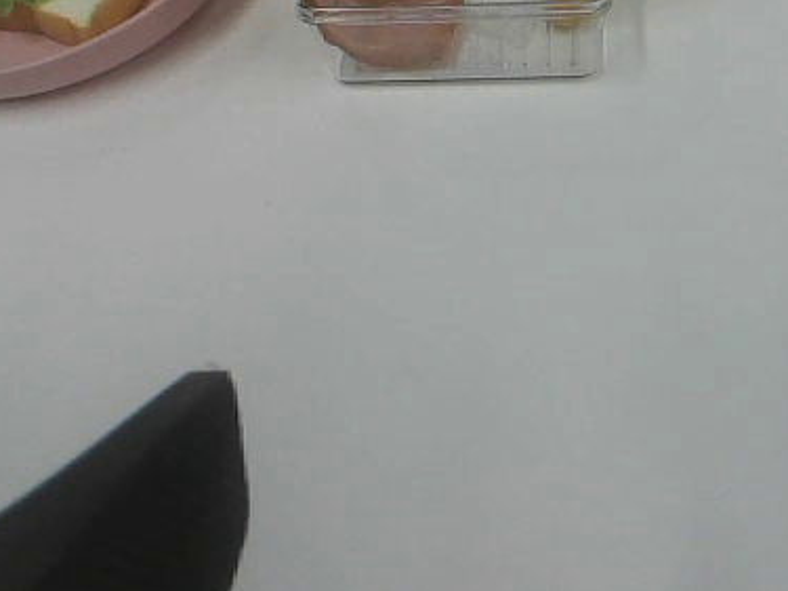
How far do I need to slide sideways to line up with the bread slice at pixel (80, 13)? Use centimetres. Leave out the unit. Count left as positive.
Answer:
+20.4
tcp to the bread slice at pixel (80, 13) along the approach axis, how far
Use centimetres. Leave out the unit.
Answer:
37.6
